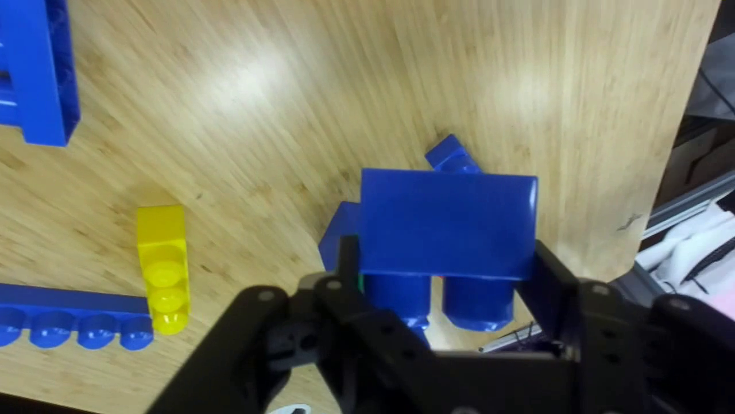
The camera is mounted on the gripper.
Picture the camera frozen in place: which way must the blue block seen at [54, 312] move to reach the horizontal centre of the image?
right
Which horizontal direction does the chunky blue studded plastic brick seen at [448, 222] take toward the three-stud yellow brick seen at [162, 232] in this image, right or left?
left
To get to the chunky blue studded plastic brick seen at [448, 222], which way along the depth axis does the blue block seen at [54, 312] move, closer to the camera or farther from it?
closer
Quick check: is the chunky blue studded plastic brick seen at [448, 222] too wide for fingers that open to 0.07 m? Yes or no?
no
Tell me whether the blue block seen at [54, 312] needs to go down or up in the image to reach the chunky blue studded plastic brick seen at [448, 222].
up
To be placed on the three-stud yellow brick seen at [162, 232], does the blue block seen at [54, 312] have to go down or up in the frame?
up
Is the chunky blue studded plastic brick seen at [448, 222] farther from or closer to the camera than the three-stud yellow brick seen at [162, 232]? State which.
closer
